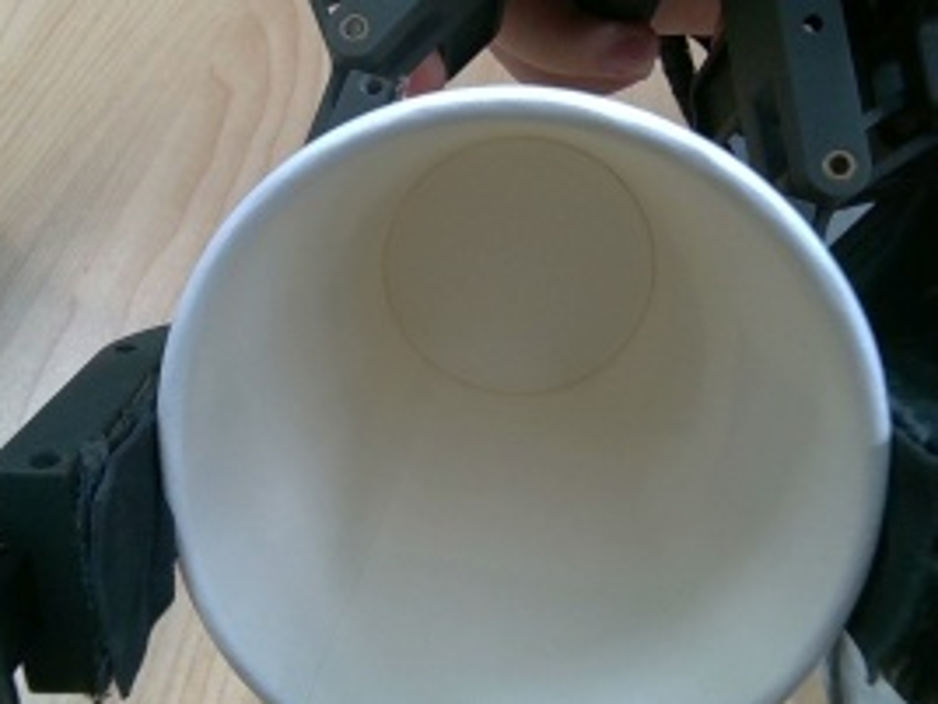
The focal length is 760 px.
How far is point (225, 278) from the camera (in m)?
0.07
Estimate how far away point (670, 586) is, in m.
0.09
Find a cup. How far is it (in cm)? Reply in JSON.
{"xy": [523, 450], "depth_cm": 12.5}
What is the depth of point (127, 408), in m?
0.08
